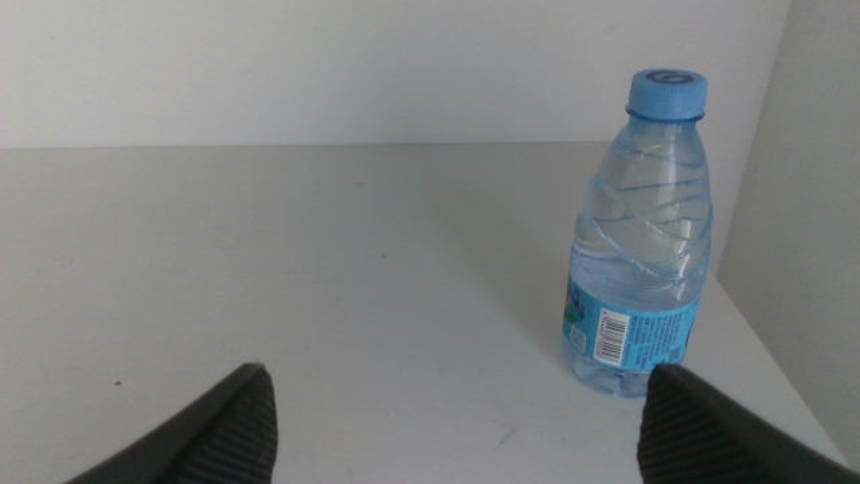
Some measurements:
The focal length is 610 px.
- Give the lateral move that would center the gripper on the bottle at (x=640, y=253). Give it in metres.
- 0.089 m right
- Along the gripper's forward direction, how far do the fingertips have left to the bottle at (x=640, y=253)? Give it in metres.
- About 0.157 m
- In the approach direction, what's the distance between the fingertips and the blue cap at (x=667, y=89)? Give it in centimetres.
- About 15.3 cm
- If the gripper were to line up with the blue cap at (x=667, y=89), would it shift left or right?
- Right
